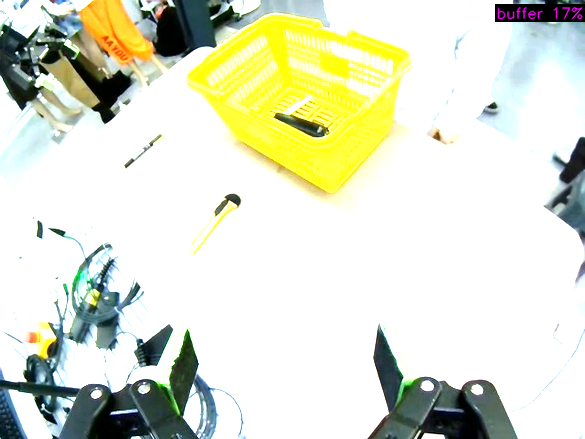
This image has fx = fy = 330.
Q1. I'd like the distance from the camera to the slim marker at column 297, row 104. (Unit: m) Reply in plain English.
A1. It's 0.704 meters away.

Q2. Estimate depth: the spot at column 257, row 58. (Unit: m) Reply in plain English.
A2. Approximately 0.647 meters.

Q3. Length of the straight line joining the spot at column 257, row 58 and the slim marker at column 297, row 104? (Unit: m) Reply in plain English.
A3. Estimated: 0.136 meters.

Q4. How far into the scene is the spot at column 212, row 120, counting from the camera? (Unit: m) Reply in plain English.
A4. The spot at column 212, row 120 sits about 0.762 meters away.

